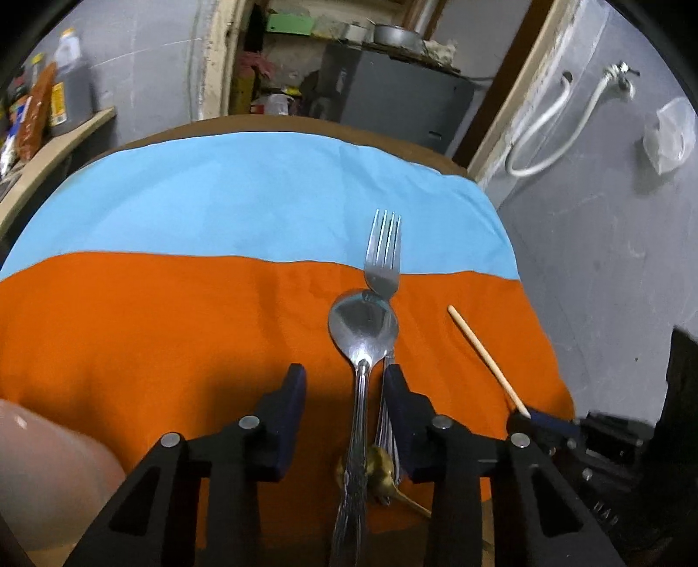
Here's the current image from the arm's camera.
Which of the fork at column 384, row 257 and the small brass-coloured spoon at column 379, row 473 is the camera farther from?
My answer is the fork.
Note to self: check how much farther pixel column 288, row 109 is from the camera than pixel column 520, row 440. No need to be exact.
Depth difference is 1.09 meters.
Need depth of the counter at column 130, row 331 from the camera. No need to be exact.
About 0.11 meters.
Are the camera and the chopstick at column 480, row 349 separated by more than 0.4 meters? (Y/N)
N
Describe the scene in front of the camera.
Several utensils lie on a table covered with orange and light blue cloth, with black gripper fingers reaching in from the bottom. A second black device is at the right, next to a pale stick. Behind the table are grey walls, a shelf with bottles and a doorway into a cluttered area.
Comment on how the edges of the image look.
Wide-angle distortion, with dark corners.
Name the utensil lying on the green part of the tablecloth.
The cloth has no green part; it is orange and light blue.
